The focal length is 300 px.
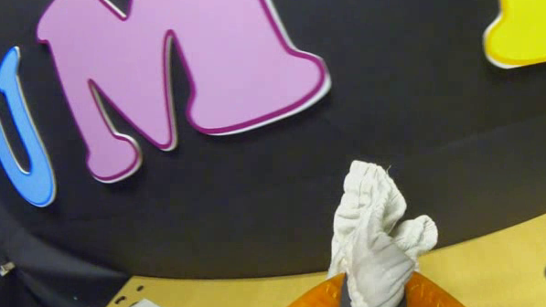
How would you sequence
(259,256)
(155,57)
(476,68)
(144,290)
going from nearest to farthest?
(476,68) → (155,57) → (259,256) → (144,290)

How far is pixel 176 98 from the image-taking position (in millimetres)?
308

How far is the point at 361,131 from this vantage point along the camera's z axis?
28.5 cm

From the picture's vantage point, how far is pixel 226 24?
0.839ft

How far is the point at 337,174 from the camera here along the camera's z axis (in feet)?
1.053

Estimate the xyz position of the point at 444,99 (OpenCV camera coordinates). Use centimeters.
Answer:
(16.6, -6.1, 24.6)

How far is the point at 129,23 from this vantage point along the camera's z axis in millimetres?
273

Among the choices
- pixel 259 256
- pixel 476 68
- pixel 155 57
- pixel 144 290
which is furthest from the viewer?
pixel 144 290

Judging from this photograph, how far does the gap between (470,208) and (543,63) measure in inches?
9.04

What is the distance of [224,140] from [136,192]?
0.200m

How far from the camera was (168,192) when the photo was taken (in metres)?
0.395

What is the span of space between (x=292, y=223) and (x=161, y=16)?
0.322 metres

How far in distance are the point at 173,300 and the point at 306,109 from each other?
1.792 feet

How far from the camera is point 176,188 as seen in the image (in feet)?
1.269

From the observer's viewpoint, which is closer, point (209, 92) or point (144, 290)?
point (209, 92)

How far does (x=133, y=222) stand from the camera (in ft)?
1.527

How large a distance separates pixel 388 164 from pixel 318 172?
78 millimetres

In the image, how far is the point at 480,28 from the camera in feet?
0.652

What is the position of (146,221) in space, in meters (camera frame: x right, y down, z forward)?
(-0.221, 0.127, 0.453)

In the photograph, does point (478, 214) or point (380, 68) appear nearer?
point (380, 68)

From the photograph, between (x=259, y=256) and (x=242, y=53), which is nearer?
(x=242, y=53)

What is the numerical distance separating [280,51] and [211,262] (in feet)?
1.373

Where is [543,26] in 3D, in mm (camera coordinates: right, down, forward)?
(255, -147, 167)
